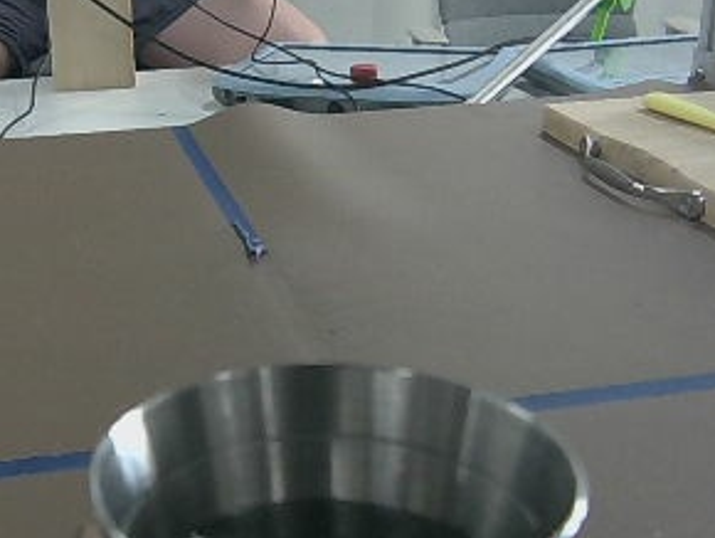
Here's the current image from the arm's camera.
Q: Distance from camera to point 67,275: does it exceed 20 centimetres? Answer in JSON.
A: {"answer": true}
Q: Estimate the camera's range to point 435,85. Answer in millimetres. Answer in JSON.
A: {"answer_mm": 1164}
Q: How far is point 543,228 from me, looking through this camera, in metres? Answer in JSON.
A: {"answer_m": 0.555}
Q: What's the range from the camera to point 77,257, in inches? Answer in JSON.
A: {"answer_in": 20.2}
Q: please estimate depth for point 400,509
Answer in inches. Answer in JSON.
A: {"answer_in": 8.0}
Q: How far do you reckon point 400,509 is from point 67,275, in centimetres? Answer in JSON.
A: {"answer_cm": 32.1}
